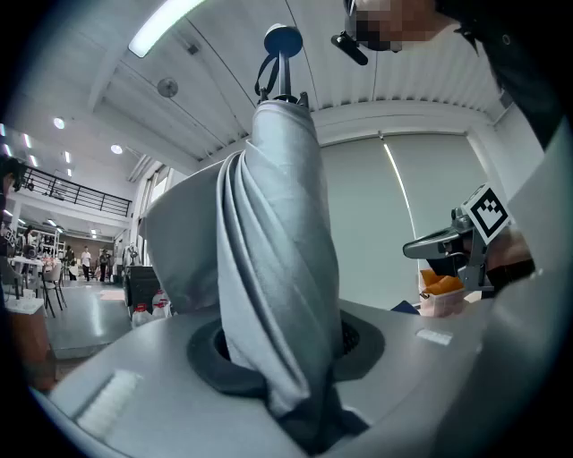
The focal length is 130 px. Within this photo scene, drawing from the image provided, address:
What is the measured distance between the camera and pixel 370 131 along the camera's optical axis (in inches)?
53.51

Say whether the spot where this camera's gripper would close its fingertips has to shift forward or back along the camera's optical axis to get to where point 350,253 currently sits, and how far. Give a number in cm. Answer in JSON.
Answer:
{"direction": "forward", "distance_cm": 122.4}

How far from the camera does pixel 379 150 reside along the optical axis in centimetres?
137.4

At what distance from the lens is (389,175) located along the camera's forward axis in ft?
4.274

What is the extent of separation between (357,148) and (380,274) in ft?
5.023

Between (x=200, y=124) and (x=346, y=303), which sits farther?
(x=200, y=124)

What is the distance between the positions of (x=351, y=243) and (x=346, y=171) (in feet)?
2.819

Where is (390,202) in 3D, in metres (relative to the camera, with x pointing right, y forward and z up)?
(1.143, 1.269, 0.282)

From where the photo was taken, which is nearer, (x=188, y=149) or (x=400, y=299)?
(x=400, y=299)

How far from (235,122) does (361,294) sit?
254.8 centimetres

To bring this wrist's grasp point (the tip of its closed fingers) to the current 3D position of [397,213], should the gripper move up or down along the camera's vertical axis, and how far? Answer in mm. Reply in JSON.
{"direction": "up", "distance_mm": 214}

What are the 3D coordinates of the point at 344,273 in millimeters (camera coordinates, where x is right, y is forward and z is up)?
(599, 1323, -479)

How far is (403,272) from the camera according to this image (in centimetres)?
112.3

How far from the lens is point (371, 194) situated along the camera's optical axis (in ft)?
4.426

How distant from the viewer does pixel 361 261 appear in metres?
1.288

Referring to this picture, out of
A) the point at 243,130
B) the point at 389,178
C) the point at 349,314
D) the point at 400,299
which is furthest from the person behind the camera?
the point at 243,130

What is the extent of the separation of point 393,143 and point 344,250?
1.558 metres

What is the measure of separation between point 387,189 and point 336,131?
0.957m

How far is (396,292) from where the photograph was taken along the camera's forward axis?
111.7cm

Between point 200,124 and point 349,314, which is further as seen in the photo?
point 200,124

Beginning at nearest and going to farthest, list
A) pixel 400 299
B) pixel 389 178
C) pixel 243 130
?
pixel 400 299, pixel 389 178, pixel 243 130

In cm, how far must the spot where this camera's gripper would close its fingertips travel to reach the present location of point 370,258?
146.1

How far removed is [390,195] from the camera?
1276 millimetres

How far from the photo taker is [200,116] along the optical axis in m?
1.219

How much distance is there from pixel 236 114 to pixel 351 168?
1559 mm

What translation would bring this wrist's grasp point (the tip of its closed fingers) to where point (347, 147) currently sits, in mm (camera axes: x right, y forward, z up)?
(770, 1395, 1099)

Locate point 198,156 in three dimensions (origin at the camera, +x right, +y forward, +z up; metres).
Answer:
(-1.490, 1.863, 1.207)
